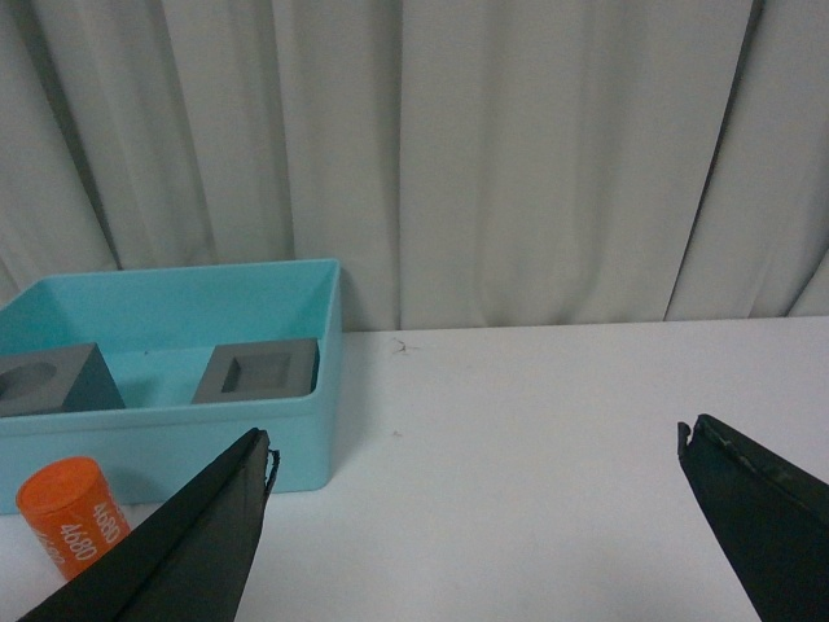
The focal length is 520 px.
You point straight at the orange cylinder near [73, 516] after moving 219 millimetres left and 193 millimetres down.
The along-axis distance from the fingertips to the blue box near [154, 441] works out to 195 millimetres.
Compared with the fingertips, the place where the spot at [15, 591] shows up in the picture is lower.
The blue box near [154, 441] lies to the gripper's left.
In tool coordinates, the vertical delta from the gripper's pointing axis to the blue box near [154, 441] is 190 millimetres down.
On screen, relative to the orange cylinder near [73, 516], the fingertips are higher.
